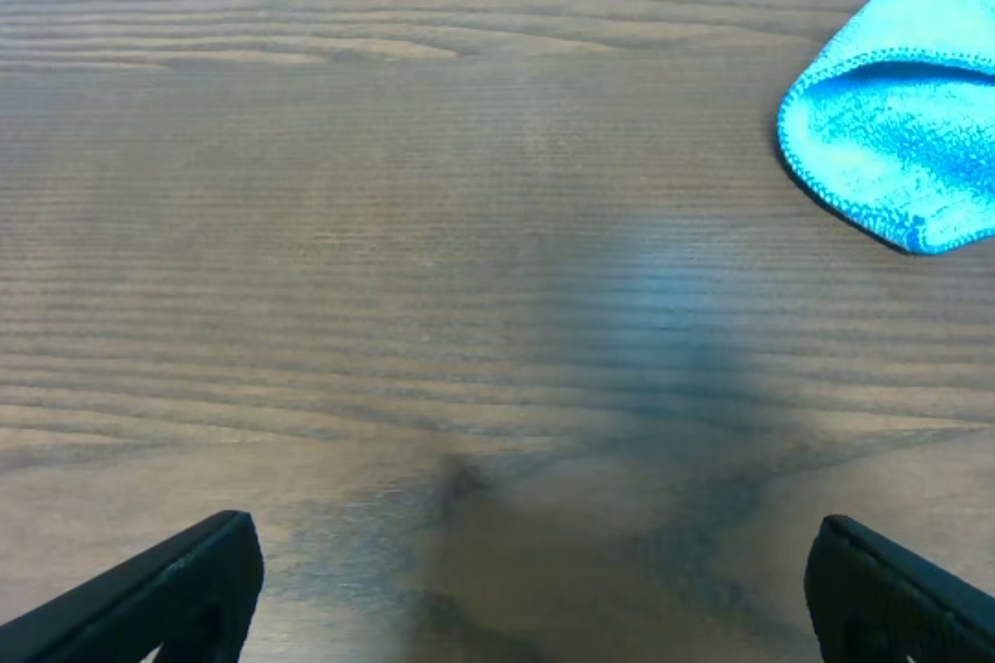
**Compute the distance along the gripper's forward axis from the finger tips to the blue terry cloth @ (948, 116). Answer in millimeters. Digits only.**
148

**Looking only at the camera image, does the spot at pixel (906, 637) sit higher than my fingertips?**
no

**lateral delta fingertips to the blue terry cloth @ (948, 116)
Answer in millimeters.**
right by 147

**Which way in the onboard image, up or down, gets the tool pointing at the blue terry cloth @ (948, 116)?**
up

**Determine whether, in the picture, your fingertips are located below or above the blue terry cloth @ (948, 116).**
below

